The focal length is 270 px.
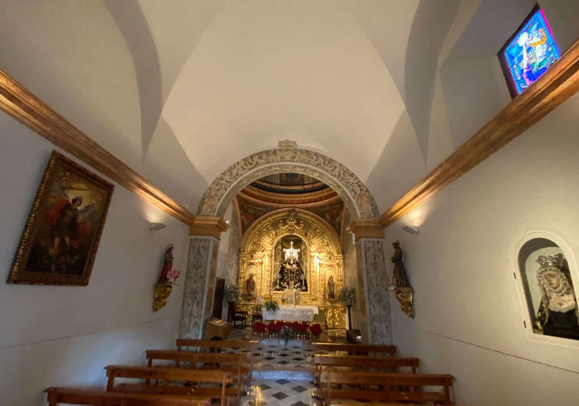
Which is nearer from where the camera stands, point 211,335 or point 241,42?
point 241,42

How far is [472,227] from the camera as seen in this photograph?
12.0 feet

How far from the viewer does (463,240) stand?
3.84 meters

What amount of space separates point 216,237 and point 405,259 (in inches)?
193

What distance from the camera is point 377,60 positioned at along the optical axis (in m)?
4.62

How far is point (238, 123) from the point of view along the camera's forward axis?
256 inches

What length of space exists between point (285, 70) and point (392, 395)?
5.66m

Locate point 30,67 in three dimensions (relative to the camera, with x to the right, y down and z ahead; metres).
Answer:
(-2.76, -1.45, 2.86)

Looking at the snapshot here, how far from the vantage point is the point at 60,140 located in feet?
10.7

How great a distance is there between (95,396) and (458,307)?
14.9ft

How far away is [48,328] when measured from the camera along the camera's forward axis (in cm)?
312

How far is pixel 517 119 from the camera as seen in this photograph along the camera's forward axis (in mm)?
2805

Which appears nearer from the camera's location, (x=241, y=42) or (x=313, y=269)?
(x=241, y=42)

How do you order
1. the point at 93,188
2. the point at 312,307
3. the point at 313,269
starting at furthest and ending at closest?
the point at 313,269
the point at 312,307
the point at 93,188

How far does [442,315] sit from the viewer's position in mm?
4305

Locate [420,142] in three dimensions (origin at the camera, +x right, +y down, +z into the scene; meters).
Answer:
(2.30, -1.06, 4.76)

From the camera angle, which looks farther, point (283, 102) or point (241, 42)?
point (283, 102)

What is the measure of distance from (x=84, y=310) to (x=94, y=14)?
12.9ft

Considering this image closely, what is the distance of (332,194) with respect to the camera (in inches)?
539

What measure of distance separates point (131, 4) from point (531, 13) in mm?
4941

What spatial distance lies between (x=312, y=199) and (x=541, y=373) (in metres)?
11.8

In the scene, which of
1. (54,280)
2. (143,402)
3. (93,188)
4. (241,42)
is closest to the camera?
(143,402)

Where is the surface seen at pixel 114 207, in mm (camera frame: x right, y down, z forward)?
(-2858, 66, 4366)
